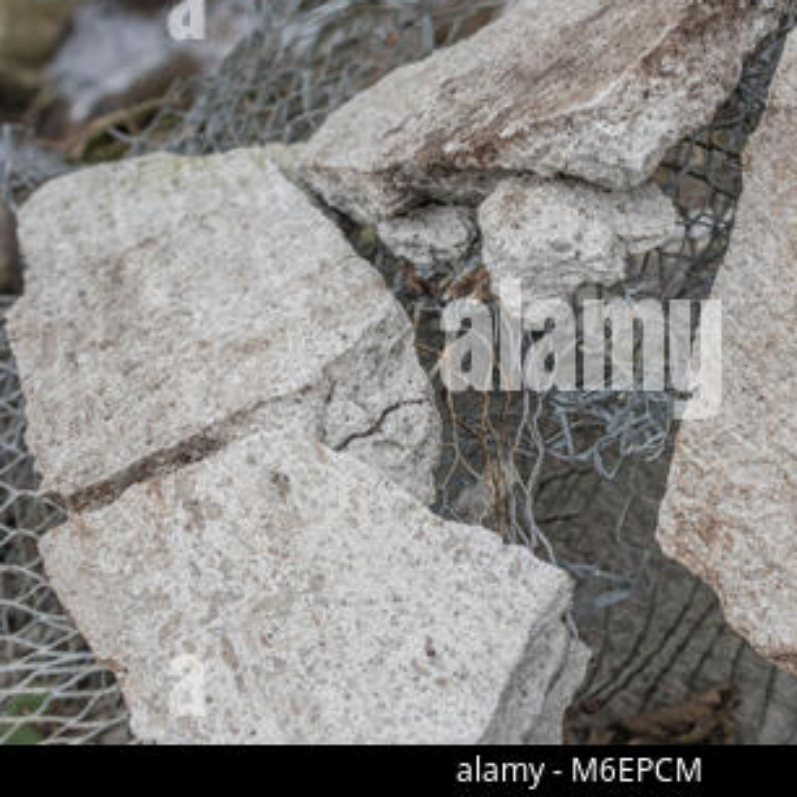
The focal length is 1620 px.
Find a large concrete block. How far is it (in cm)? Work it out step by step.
Pixel: (313, 610)
Edges: (42, 553), (584, 657)
Span in the image = √((584 − 42)² + (657 − 553)²) = 552 px
True span ≈ 28.1 cm
Depth = focal length × true span / span in the image = 1620 × 28.1 / 552 = 82.5 cm
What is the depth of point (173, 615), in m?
0.84
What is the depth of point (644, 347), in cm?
89.9
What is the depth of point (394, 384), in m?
0.90
